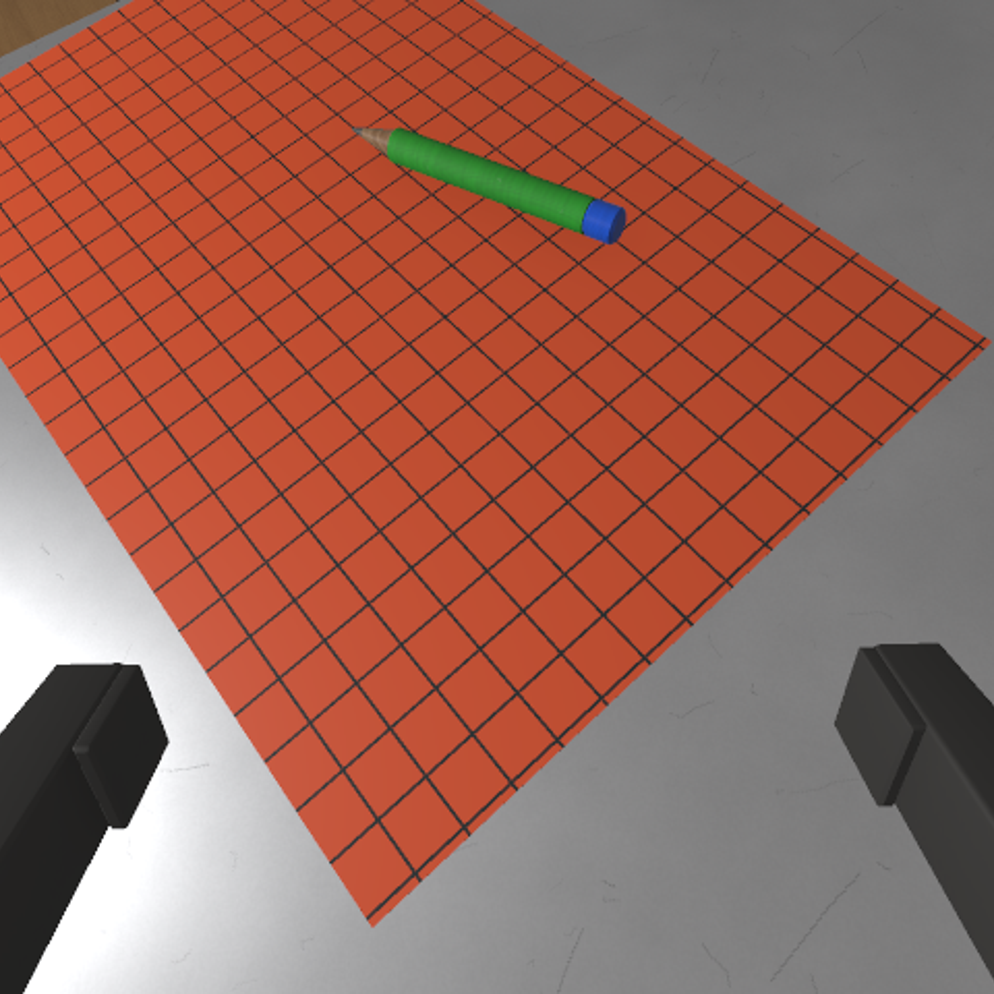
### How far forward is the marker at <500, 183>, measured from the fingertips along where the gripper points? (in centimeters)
16.2 centimeters more.

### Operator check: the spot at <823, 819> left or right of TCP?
Easy: right.

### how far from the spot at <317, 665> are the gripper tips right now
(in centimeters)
It measures 8.5 centimeters.

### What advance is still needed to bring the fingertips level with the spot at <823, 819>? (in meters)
0.018 meters.

